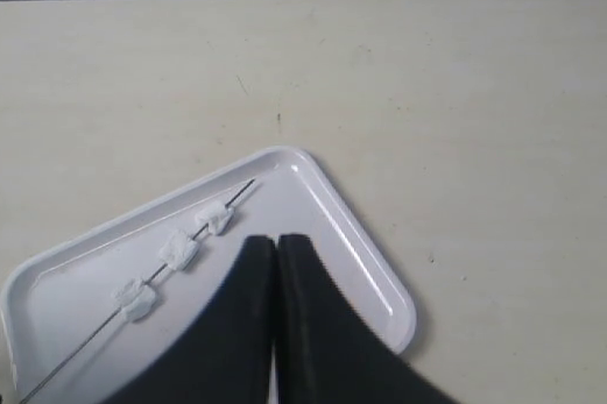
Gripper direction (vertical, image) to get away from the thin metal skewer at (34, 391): up.
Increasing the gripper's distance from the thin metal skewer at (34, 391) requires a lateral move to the right.
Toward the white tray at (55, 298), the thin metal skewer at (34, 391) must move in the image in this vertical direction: up.
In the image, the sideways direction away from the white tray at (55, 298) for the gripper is right.
